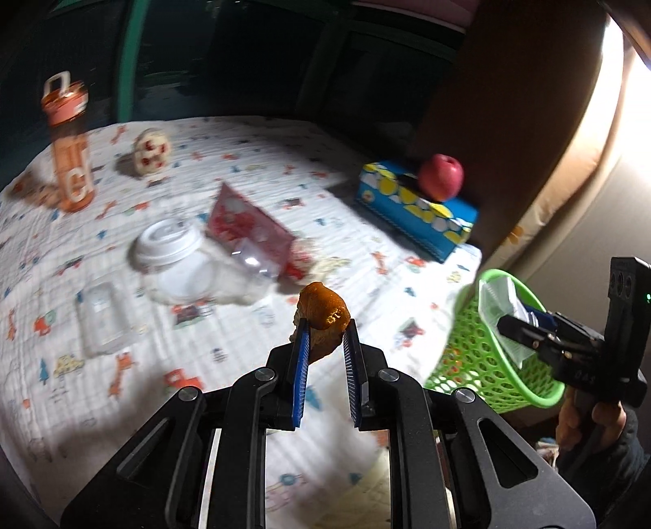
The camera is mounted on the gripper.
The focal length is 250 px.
The real-world distance between point (394, 175) and point (507, 283) is approximately thirteen inches.
The distance from the camera to point (522, 166) comes out to fifteen inches.
From where the picture was taken, point (507, 283) is about seven inches away.
Of the two, point (149, 349) and point (167, 213), the one nearest the camera is point (149, 349).
Point (394, 175) appears at a camera distance of seventeen inches.
From where the picture was taken, point (193, 172) is about sixteen inches away.
